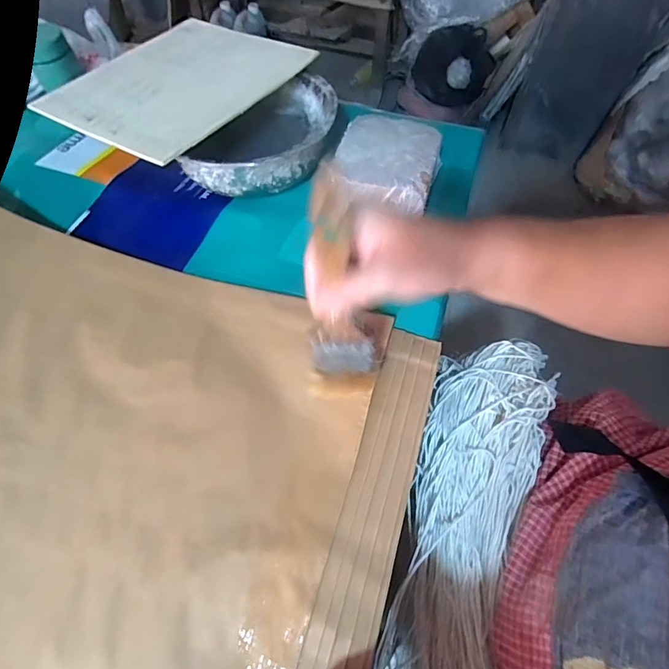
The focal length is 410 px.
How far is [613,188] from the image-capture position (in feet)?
4.386

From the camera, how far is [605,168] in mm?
1330

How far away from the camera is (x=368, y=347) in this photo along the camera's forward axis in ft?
0.962

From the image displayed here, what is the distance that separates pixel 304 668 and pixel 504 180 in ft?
5.648

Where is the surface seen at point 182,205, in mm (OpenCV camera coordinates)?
(-191, -163, 520)

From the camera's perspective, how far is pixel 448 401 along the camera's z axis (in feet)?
1.465

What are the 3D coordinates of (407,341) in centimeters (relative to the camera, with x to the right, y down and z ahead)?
(7.0, 0.7, 39.2)

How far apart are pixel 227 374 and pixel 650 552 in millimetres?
330

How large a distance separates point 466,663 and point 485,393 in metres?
0.232

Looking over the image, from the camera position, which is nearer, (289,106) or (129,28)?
(289,106)

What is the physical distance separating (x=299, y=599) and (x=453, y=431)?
0.716 feet

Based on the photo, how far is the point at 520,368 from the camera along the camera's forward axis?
450 mm

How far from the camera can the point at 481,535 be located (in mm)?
377

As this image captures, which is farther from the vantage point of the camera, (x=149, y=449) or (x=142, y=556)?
(x=149, y=449)

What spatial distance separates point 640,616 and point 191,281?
444 mm

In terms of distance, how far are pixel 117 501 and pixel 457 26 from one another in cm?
196.7

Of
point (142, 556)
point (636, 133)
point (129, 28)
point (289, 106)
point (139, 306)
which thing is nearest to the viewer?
point (142, 556)

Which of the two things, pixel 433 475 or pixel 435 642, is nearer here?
pixel 435 642

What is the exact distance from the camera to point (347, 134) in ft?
1.603

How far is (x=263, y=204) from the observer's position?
0.508 m

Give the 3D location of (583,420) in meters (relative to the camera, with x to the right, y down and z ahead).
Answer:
(0.245, 0.085, 0.403)

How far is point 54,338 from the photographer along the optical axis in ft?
1.287

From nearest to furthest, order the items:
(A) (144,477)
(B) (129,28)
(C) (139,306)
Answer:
(A) (144,477), (C) (139,306), (B) (129,28)
